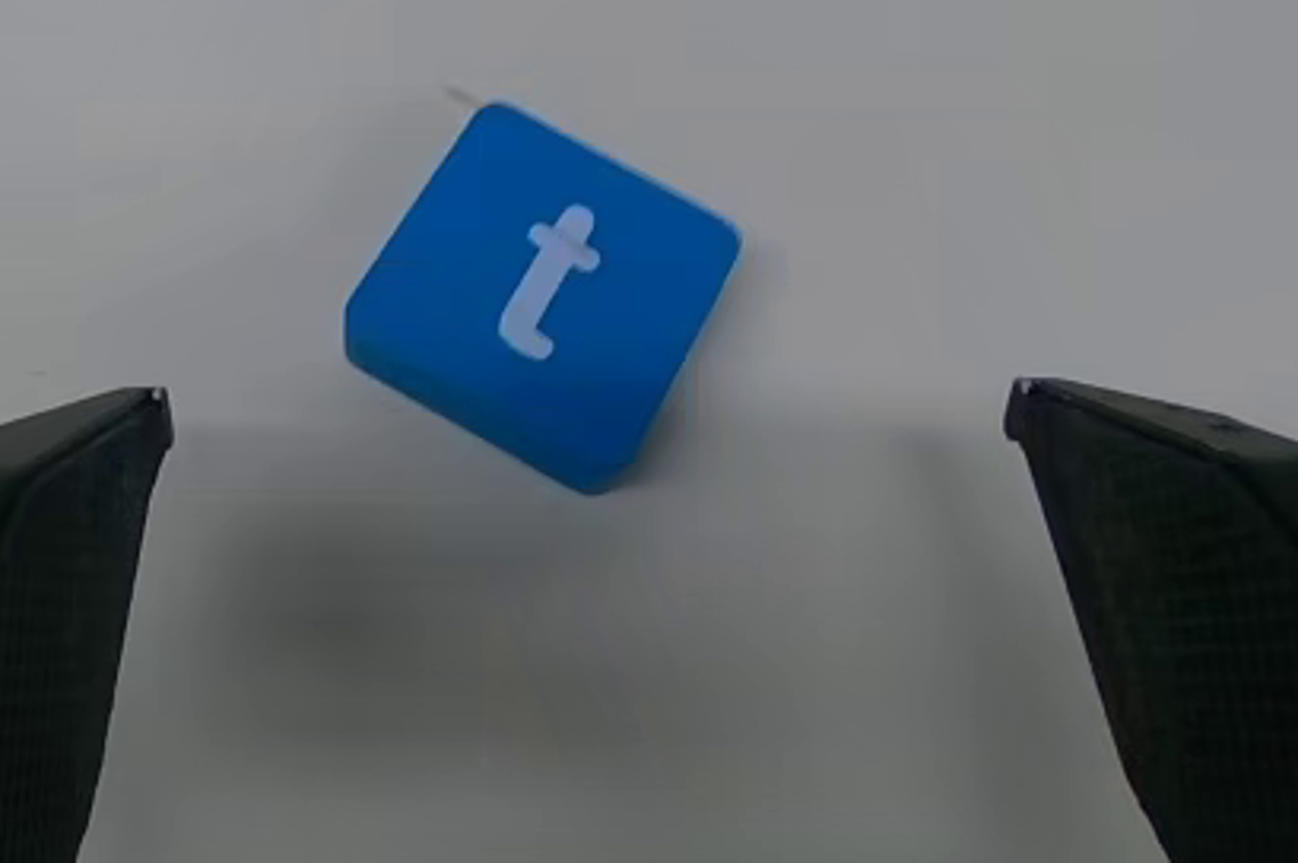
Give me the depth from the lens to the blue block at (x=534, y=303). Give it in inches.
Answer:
4.5in
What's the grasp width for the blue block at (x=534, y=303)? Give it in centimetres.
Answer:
2.9cm
